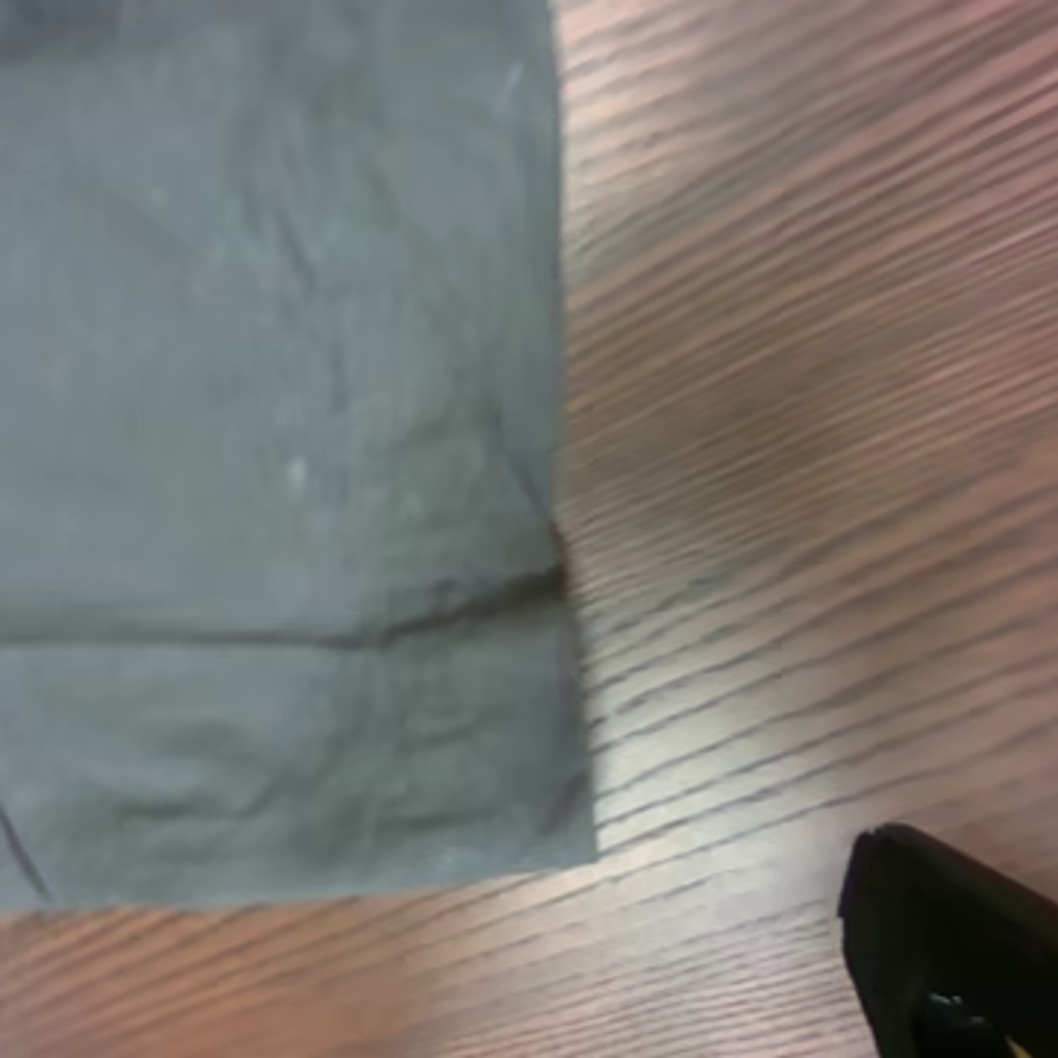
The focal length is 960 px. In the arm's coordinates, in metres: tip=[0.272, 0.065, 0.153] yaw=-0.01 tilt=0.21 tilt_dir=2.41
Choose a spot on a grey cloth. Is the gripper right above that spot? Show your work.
Grey cloth: at (16, 371)
Going straight down, the gripper lands at: (500, 485)
Error right in the picture: about -0.134 m
Error up in the picture: about 0.027 m
Picture right, in the arm's axes = (cos(yaw), sin(yaw)) = (cos(-0.01), sin(-0.01)) = (1.000, -0.010)
Picture up, in the arm's axes = (-sin(yaw), cos(yaw)) = (0.010, 1.000)
Move = error right * picture right + error up * picture up = -0.134 * (1.000, -0.010) + 0.027 * (0.010, 1.000) = (-0.134, 0.028) m
Goal = tip + move = (0.272, 0.065) + (-0.134, 0.028) = (0.138, 0.093) m
Length of the move = sqrt((-0.134)^2 + 0.028^2) = 0.137 m
Lined up (within 0.02 m)? 0.137 >= 0.02, so no
